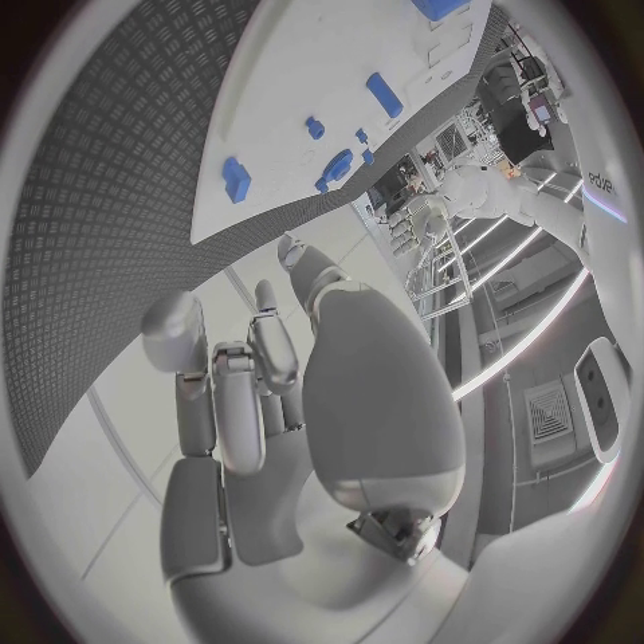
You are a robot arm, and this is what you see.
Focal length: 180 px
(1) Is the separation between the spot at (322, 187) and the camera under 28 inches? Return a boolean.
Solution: true
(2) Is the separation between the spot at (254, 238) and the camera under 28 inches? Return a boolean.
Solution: true
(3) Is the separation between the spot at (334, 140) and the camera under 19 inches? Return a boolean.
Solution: true
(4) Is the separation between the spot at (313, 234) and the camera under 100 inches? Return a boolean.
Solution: true
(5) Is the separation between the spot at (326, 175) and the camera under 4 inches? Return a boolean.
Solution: false
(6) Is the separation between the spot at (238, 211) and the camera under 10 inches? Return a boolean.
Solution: true
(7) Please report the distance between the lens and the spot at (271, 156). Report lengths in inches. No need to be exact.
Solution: 6 inches
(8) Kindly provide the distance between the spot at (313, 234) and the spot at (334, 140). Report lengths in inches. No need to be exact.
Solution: 41 inches
